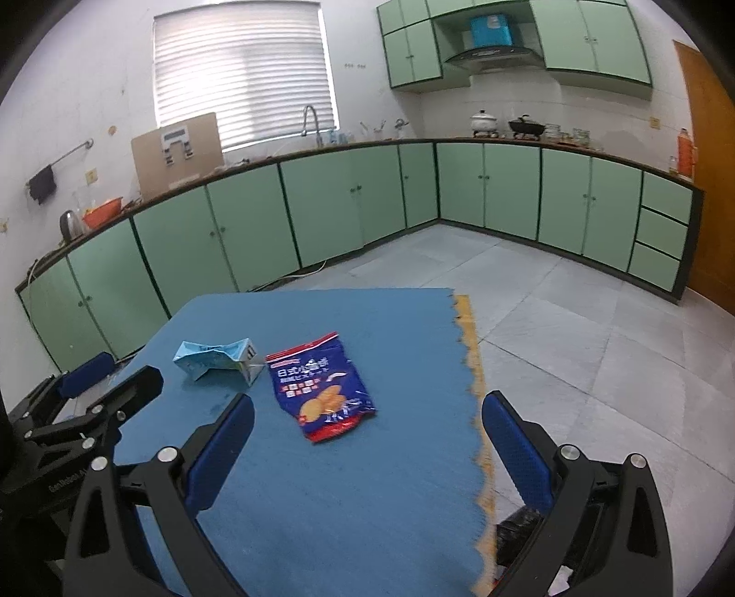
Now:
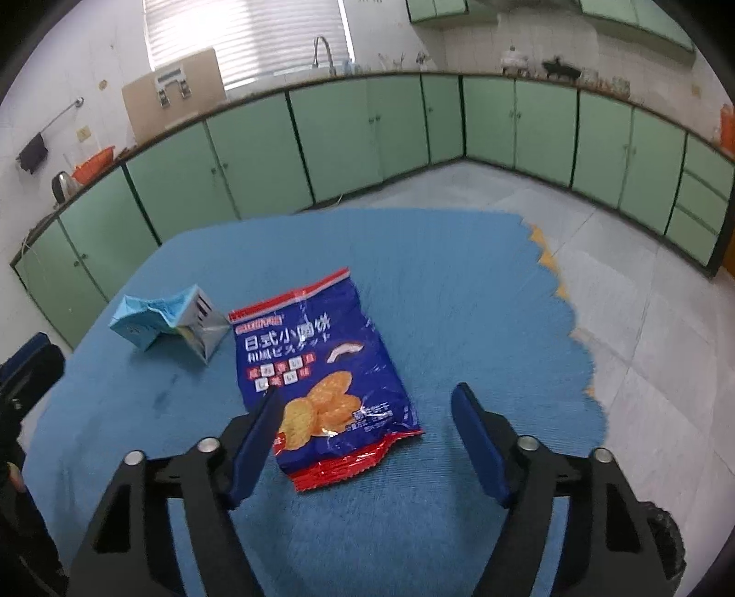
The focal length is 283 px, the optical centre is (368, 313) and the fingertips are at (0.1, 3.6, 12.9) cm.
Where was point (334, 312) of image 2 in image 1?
[329, 356]
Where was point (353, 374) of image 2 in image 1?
[341, 386]
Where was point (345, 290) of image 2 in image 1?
[335, 344]
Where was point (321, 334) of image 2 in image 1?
[323, 368]
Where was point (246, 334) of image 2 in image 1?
[278, 368]
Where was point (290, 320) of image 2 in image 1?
[303, 360]
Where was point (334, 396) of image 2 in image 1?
[331, 396]
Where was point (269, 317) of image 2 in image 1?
[291, 359]
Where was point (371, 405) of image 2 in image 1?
[350, 399]
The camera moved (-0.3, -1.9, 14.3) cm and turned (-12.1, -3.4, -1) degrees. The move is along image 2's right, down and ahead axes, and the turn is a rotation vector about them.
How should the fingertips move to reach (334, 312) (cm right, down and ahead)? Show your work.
Same point in image 1: (329, 356)
Lens distortion: too large to triangulate
Depth by eye ≈ 18.0 cm
Right of the camera = (x - centre x) * depth / focal length = (334 - 368) * 18.0 / 283 = -2.2 cm
Down from the camera = (y - centre y) * depth / focal length = (312 - 313) * 18.0 / 283 = -0.1 cm
Offset = (right, down, depth) - fingertips = (-2.2, -0.1, 18.0) - (0.1, 3.6, 12.9) = (-2.3, -3.7, 5.1) cm
Would closing now pinch that exact spot? no
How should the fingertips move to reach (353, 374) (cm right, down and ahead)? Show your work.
Same point in image 1: (341, 386)
Lens distortion: small
Without the rotation = (341, 386) rotated by (12.1, 3.4, 1) degrees = (358, 324)
Disparity in y = 324 - 374 = -50 px
Pixels from centre = 324 - 313 = 11 px
Depth = (focal length * move down - pixels from centre * move ahead) / disparity = (283 * (-1.9) - 11 * 14.3) / (-50) = (-537.7 - 157.3) / (-50) = -695 / (-50) = 13.9 cm
Right of the camera = (x - centre x) * depth / focal length = (353 - 368) * 13.9 / 283 = -0.7 cm
Down from the camera = (y - centre y) * depth / focal length = (374 - 313) * 13.9 / 283 = 3.0 cm
Offset = (right, down, depth) - fingertips = (-0.7, 3.0, 13.9) - (0.1, 3.6, 12.9) = (-0.8, -0.6, 1.0) cm
Would closing now pinch that exact spot? maybe
